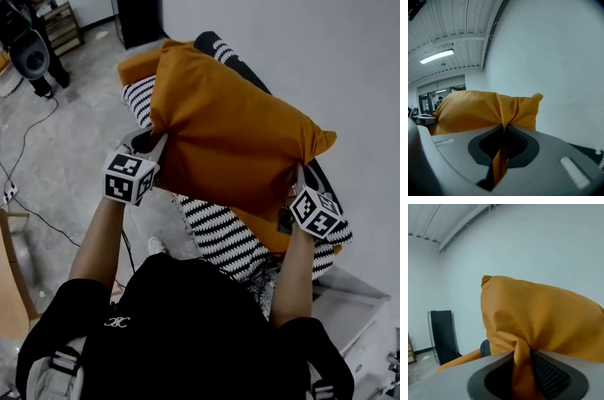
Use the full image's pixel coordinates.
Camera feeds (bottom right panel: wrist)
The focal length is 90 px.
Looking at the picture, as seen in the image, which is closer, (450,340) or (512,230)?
(512,230)

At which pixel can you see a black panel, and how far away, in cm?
(444, 336), 148.9 cm

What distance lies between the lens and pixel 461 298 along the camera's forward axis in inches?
59.70

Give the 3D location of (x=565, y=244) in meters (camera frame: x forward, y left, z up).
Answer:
(0.591, -0.478, 0.494)

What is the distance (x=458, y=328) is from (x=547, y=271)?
1701 millimetres

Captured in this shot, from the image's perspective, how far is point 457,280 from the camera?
1.57 meters

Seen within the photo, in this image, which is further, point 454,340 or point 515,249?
point 454,340

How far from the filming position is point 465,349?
1530 mm

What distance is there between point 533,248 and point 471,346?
1645mm

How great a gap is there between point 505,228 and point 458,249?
1.06 m

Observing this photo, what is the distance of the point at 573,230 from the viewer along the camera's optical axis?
534mm

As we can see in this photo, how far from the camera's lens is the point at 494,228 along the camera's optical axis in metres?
1.09

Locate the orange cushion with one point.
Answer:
[549,324]

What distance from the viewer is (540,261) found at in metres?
0.74

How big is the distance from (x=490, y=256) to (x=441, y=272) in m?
1.54

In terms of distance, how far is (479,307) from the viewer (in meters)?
1.24

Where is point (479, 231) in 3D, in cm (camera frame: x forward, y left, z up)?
(127.0, 45.1, 113.0)

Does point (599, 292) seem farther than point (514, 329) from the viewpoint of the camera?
Yes

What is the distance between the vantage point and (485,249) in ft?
3.82
